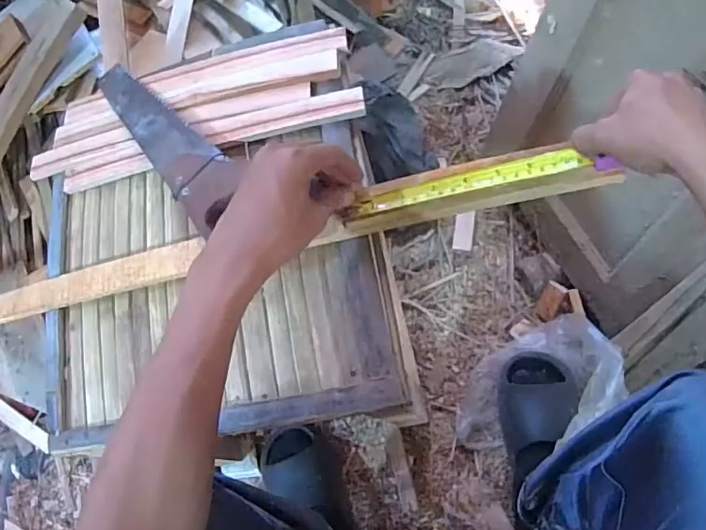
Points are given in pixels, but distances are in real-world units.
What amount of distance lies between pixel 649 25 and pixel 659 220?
0.221 m

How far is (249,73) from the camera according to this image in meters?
0.549

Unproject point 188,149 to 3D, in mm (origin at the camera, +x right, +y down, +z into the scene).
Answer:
(-155, -108, 517)

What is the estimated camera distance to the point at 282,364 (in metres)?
0.458

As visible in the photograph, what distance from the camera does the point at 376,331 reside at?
445mm

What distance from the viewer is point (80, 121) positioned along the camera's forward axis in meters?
0.587

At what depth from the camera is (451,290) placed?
81.7 cm

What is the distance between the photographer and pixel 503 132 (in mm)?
775

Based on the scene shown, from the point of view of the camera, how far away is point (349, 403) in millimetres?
426

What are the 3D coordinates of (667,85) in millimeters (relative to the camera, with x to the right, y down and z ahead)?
(200, -119, 318)

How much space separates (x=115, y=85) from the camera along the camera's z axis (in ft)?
1.918

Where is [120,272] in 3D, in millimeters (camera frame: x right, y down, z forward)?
(-216, 6, 504)

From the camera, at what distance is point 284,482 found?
722 millimetres
